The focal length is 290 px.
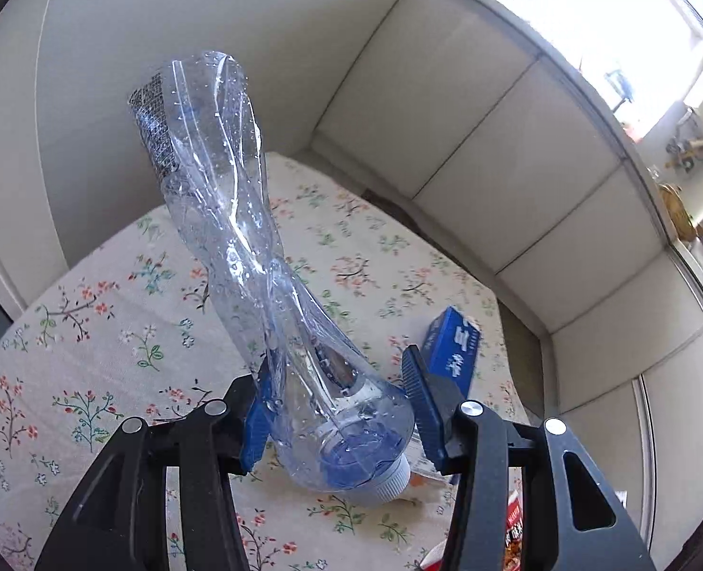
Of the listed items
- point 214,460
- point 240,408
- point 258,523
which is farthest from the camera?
point 258,523

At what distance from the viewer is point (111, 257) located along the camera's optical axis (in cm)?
18.7

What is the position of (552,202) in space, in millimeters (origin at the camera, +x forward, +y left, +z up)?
(720, -619, 250)

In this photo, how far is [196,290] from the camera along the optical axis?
218mm

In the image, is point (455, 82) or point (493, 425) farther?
point (455, 82)

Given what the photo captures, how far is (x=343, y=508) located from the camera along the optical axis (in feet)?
0.589

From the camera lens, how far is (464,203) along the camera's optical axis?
848 mm

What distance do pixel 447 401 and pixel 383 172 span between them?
90.4 cm

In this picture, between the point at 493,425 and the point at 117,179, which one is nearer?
the point at 493,425

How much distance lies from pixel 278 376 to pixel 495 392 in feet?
1.158

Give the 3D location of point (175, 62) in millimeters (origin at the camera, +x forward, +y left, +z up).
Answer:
(75, 69, 88)

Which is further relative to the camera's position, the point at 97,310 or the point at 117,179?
the point at 117,179

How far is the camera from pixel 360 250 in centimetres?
33.6

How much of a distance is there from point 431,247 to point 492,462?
0.382 meters

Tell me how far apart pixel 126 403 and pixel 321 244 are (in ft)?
0.794

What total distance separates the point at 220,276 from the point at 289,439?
5.6cm

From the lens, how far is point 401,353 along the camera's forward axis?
0.285 meters

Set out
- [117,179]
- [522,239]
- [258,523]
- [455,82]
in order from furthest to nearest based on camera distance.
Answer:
[522,239] > [455,82] > [117,179] > [258,523]

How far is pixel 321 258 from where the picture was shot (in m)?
0.302

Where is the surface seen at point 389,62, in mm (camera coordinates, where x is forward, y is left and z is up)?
(648, -111, 629)

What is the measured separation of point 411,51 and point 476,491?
0.899 m

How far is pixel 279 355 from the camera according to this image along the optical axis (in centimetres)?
8.4

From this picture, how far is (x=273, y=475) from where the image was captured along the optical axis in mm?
172
